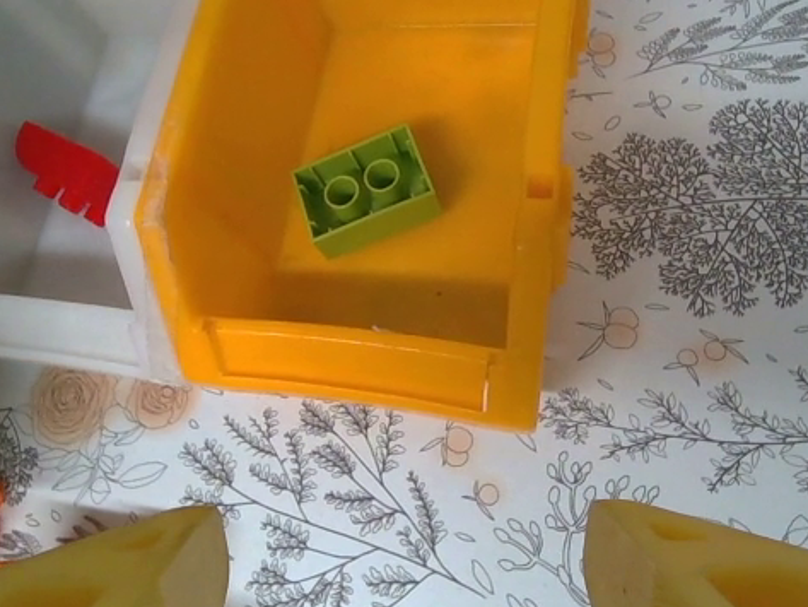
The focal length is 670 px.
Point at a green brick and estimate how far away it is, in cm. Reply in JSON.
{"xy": [368, 190], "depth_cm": 24.9}
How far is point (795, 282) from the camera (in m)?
0.222
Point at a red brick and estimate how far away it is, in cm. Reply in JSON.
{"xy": [67, 166], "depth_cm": 27.0}
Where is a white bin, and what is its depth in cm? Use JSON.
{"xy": [17, 325], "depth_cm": 24.2}
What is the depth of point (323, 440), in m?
0.243
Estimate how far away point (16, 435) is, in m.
0.274
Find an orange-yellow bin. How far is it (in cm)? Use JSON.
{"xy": [359, 358], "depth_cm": 20.4}
